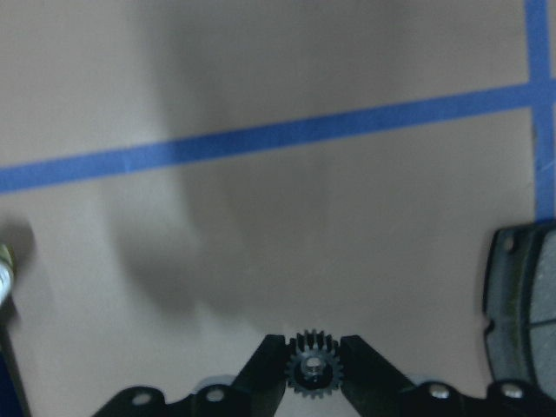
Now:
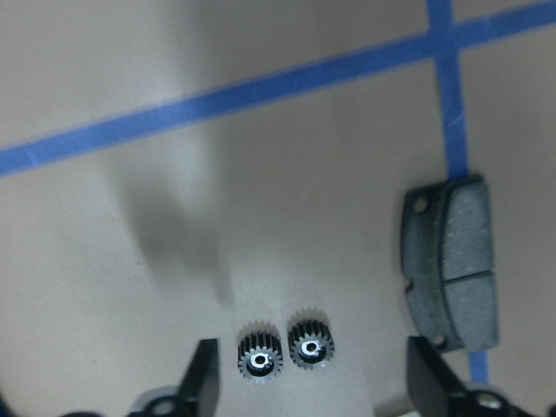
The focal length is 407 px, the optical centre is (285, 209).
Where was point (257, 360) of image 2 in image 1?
moved
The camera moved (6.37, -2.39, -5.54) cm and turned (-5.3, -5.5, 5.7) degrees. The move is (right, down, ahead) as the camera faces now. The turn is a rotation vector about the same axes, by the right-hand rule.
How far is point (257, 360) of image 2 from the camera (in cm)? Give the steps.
Match in image 1: it moved, so can't triangulate
Depth ≈ 20.0 cm
